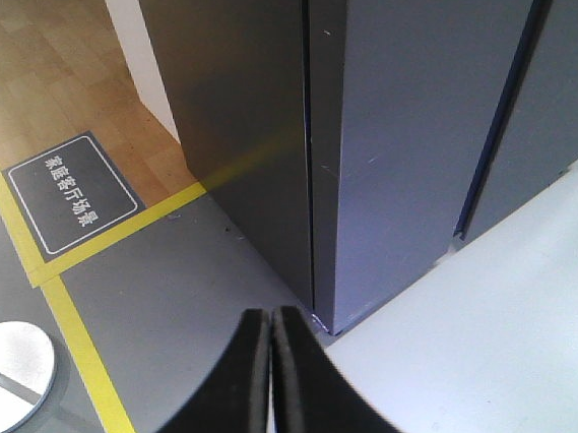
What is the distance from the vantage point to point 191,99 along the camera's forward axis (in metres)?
1.108

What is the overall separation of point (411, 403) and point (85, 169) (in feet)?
3.772

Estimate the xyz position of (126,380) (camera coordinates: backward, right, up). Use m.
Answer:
(-1.163, -0.374, -0.377)

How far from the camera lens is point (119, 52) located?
74.86 inches

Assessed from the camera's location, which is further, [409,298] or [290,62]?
[409,298]

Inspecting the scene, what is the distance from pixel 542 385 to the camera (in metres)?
1.096

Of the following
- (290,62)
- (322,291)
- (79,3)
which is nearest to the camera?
(290,62)

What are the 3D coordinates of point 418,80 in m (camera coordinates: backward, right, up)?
(-0.697, 0.177, 0.187)

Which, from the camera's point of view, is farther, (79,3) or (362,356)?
(79,3)

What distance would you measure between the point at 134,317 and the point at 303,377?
1.254m

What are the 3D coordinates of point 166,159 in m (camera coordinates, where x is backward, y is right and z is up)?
(-1.559, -0.385, 0.180)

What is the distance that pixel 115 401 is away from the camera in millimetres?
1133

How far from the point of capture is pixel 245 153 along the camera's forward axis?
1.004 metres

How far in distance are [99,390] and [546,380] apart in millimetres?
974

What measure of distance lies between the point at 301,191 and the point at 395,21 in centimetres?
34.3

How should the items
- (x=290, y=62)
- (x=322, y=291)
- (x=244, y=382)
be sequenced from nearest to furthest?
(x=244, y=382) < (x=290, y=62) < (x=322, y=291)

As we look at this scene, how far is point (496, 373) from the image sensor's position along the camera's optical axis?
3.679 ft

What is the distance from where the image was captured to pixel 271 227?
110.3cm

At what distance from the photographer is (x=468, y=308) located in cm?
121.6

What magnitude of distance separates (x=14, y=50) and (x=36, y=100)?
365 mm

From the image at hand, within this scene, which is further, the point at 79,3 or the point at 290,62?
the point at 79,3

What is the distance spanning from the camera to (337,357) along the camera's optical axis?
1.163 m

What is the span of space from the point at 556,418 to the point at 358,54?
88.3 cm
